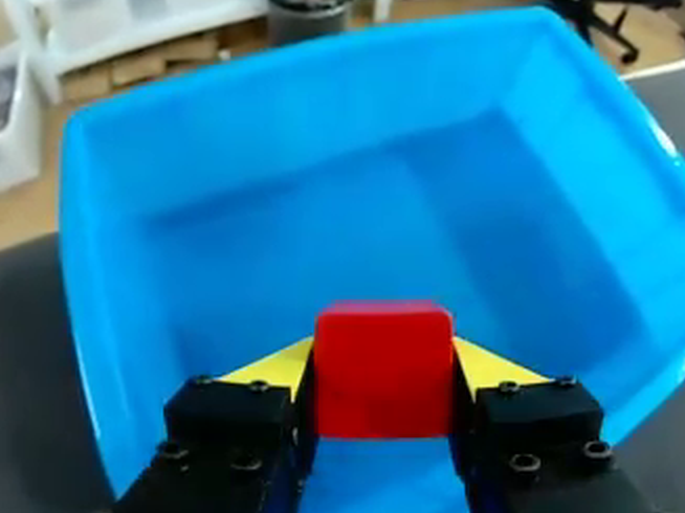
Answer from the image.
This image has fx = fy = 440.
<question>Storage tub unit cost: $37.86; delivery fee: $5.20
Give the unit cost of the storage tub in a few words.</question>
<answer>$37.86 per tub</answer>
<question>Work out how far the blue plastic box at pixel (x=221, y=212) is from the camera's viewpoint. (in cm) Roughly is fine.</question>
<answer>around 20 centimetres</answer>
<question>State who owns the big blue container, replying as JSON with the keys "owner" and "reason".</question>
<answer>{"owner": null, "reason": "The photo can't show who owns the container."}</answer>
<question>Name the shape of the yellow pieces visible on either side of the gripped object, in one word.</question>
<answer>Triangular</answer>
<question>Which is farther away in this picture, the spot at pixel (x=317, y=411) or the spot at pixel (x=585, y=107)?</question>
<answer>the spot at pixel (x=585, y=107)</answer>
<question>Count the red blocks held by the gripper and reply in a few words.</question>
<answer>One red block</answer>
